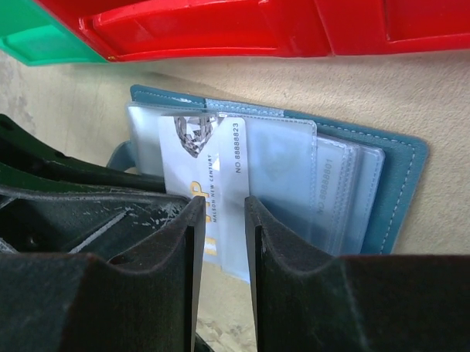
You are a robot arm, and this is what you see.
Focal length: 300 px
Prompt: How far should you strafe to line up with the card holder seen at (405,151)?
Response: Right: 0.066 meters

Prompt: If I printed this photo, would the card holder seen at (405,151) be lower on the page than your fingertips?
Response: No

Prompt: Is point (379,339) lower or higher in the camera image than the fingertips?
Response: Lower

